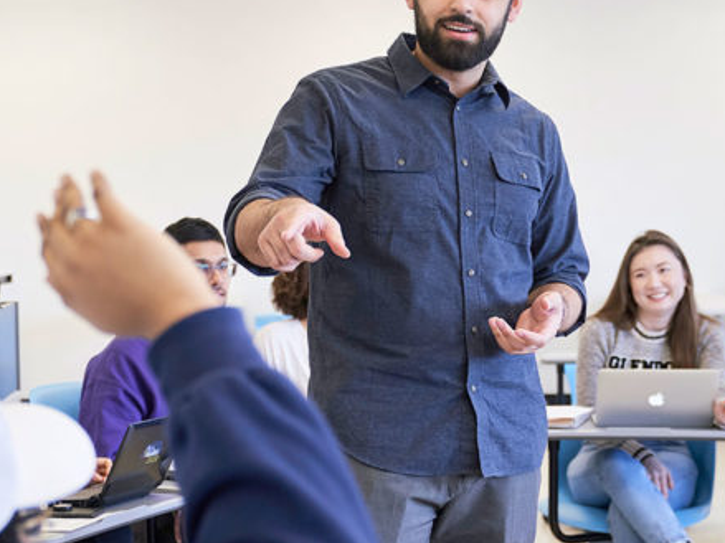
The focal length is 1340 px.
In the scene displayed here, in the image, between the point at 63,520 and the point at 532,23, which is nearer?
the point at 63,520

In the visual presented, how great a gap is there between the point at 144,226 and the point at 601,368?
3467mm

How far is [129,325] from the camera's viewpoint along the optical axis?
79 cm

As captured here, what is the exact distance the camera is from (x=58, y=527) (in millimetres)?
2671

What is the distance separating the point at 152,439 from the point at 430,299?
1012 millimetres

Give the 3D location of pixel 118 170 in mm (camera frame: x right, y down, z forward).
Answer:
(-1583, -652, 8655)

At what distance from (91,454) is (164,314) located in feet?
1.24

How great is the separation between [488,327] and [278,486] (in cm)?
152

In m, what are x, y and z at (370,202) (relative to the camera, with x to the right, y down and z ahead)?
(0.01, -0.11, 2.22)

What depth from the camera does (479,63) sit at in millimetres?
2247

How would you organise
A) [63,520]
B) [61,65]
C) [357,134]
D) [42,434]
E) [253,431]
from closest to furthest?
[253,431] < [42,434] < [357,134] < [63,520] < [61,65]

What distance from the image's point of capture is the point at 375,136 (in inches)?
88.1

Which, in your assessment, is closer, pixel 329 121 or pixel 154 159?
pixel 329 121

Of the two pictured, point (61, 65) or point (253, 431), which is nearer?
point (253, 431)

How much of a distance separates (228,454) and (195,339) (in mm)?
75

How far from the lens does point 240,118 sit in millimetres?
8681

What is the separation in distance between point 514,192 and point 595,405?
5.71 feet

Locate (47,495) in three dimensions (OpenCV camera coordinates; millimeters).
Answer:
(-235, 167, 985)

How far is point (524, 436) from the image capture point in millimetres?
2250

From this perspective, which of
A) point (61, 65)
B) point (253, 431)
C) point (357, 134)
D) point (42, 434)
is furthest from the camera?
point (61, 65)

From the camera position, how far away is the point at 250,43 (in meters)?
8.66

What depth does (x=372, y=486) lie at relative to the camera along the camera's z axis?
2.17 m

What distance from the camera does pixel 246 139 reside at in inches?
343
